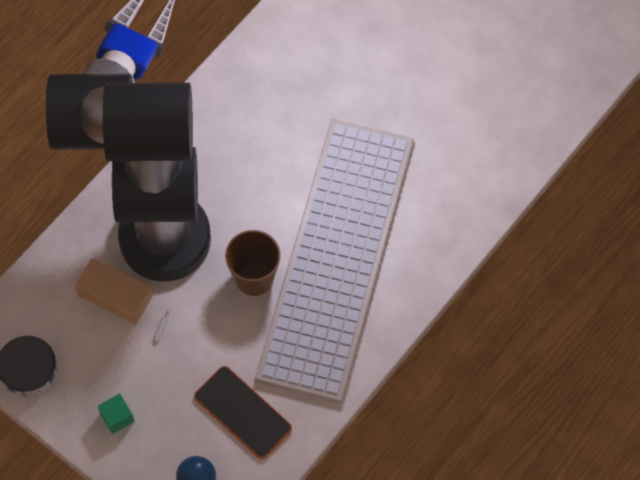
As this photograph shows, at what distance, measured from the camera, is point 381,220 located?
279.1 cm

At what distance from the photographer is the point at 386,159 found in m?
2.83

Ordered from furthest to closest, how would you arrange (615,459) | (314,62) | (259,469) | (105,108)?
(615,459), (314,62), (259,469), (105,108)

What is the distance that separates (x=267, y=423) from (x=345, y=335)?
0.564 ft

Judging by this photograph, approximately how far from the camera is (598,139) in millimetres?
3748

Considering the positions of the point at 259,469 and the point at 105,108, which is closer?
the point at 105,108

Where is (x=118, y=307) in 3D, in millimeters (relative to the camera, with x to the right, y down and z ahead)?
(-291, 97, 2709)

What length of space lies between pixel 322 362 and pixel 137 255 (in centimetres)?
31.4

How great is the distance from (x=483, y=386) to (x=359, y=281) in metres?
0.86

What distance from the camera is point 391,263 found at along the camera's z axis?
109.56 inches

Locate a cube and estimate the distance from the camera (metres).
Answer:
(116,413), 2.651 metres

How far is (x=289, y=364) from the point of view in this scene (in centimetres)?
270.2

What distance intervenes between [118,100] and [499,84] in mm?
703

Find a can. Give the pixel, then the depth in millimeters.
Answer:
(27,366), 2679 millimeters

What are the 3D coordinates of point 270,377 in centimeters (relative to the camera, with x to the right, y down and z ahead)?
(-7.1, 19.7, 269.7)

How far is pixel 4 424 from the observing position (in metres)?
3.51

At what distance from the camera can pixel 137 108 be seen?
245.1 centimetres

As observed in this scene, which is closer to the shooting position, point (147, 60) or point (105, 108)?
point (105, 108)

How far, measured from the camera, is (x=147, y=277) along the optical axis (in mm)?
2761
